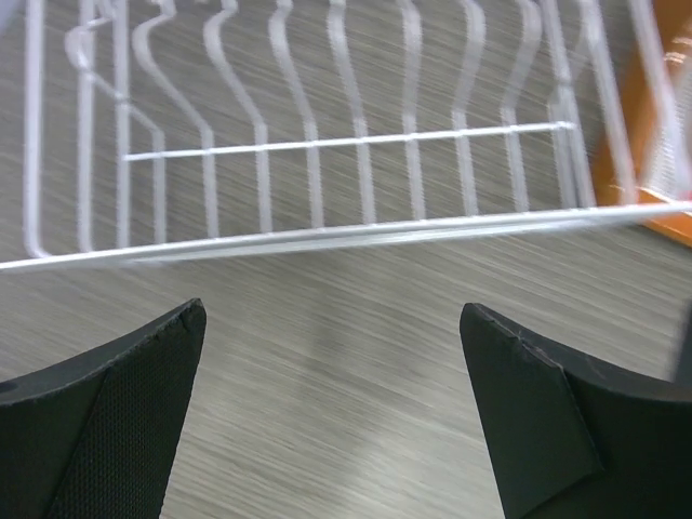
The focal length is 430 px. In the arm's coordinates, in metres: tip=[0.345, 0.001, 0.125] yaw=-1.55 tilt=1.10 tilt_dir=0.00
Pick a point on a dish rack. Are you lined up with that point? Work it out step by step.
Dish rack: pixel (102, 16)
Spot straight below the gripper: (331, 331)
Error right in the image ≈ -0.157 m
Error up in the image ≈ 0.208 m
Image right, in the arm's axes = (cos(yaw), sin(yaw)) = (cos(-1.55), sin(-1.55)) = (0.021, -1.000)
Image up, in the arm's axes = (-sin(yaw), cos(yaw)) = (1.000, 0.021)
Move = error right × image right + error up × image up = -0.157 × (0.021, -1.000) + 0.208 × (1.000, 0.021) = (0.205, 0.161) m
New position = tip + move = (0.345, 0.001) + (0.205, 0.161) = (0.550, 0.162) m
Distance to move = √(0.205² + 0.161²) = 0.261 m
Lined up (within 0.02 m)? 0.261 ≥ 0.02, so no
